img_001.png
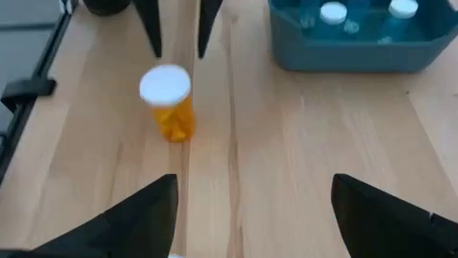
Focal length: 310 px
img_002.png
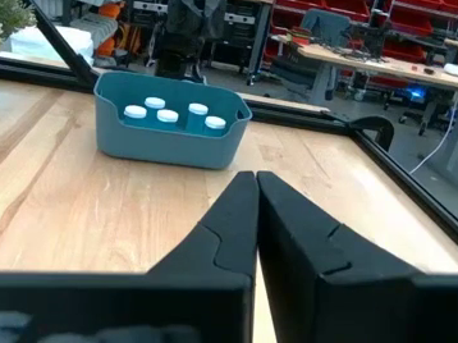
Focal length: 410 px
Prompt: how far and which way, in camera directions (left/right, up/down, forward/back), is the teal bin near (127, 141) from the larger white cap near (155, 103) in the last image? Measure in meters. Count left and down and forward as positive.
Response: (+0.028, +0.049, -0.050)

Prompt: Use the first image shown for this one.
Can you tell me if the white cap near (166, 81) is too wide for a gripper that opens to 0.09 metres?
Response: no

